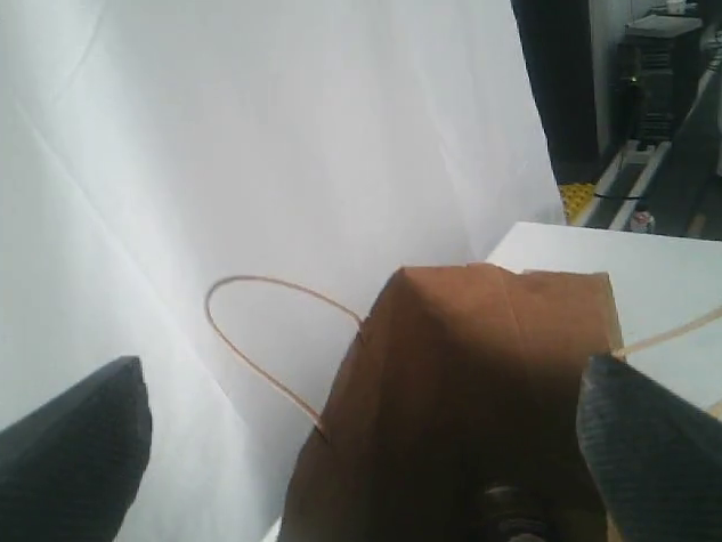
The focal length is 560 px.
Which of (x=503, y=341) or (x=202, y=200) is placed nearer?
(x=503, y=341)

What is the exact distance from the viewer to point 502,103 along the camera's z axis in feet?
2.963

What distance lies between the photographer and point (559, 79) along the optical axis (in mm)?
2921

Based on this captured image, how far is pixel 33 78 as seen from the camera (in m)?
0.436

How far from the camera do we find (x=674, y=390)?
61.8 cm

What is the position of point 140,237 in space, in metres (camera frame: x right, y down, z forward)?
(-0.205, -0.031, 0.523)

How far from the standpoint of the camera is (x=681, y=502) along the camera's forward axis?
0.087m

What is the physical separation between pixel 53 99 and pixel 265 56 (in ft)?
0.698

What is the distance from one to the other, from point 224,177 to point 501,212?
1.803 feet

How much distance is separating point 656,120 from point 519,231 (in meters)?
2.109

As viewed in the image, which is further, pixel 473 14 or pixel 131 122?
pixel 473 14

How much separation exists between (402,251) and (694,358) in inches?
14.66

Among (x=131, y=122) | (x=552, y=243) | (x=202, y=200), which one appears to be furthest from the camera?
(x=552, y=243)

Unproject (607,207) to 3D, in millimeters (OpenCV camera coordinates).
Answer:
(1140, -297, 2611)

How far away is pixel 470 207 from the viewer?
90.0 centimetres

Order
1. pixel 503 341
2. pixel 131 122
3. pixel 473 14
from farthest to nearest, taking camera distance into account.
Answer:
1. pixel 473 14
2. pixel 131 122
3. pixel 503 341

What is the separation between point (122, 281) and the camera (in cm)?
52.0

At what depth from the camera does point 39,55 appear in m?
0.435

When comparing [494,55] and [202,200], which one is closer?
[202,200]

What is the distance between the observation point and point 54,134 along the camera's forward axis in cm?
45.4

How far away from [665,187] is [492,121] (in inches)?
79.71

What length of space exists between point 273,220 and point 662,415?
559 millimetres

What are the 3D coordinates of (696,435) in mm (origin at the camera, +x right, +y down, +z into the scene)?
(50, 24, 85)
